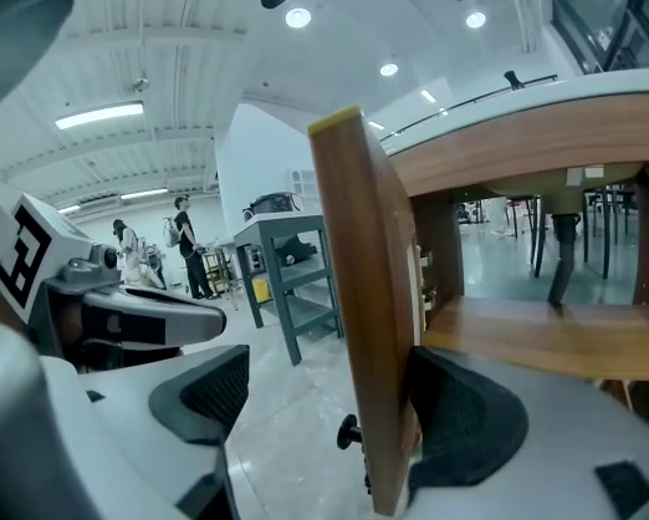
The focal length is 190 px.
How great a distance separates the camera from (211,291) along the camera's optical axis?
109.26 inches

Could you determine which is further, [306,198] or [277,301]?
[306,198]

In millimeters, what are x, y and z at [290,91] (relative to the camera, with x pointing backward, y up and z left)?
(-4851, 5621, 1186)

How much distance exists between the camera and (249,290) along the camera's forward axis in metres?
1.406

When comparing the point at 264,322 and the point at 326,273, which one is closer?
the point at 326,273

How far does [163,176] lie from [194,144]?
118.9 cm

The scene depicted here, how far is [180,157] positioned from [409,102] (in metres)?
6.798

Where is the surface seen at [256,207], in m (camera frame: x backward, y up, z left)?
(-2.505, 0.745, 0.966)

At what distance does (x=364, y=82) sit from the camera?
459.0 cm

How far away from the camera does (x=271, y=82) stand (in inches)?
167.99

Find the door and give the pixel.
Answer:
(368, 315)

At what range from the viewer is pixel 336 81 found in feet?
15.076

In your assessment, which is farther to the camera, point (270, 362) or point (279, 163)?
point (279, 163)

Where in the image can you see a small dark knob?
(347, 434)

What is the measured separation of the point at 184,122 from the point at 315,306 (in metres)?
3.239

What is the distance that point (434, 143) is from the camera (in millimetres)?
201

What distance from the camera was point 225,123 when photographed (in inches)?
87.89

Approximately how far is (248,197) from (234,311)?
1.938 metres

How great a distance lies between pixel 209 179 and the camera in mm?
3821
